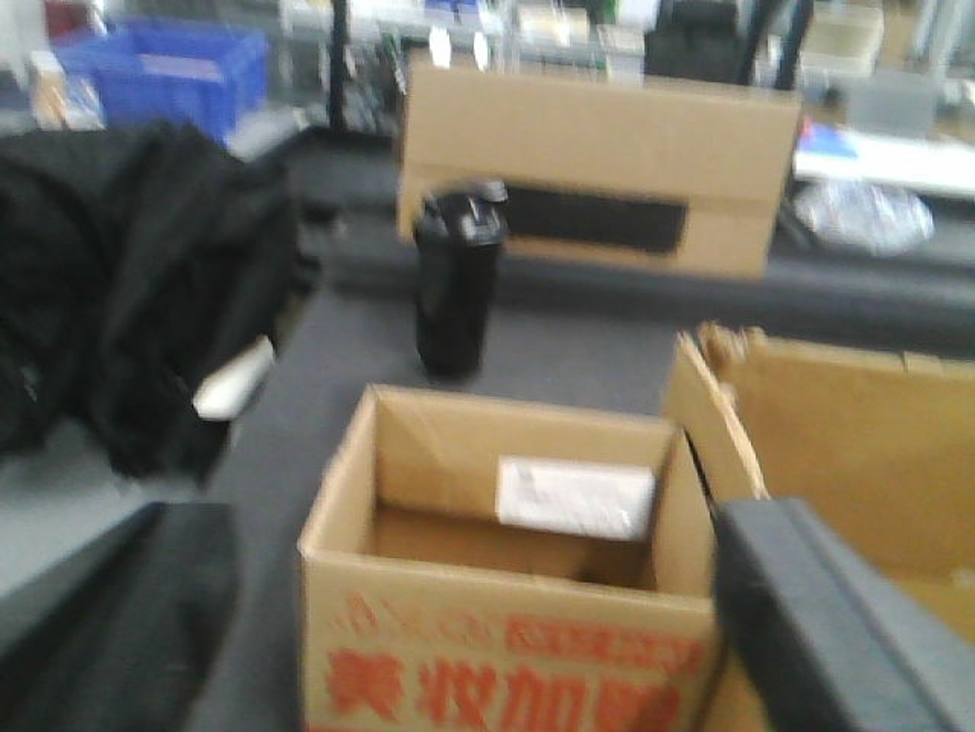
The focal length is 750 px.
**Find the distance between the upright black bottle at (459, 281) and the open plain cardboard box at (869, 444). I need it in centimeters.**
34.1 cm

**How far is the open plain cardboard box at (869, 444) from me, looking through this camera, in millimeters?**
515 mm

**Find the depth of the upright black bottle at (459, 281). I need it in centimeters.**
66.7 cm

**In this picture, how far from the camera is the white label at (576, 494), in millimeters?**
493 mm

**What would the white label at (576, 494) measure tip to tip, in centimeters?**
10.2 cm

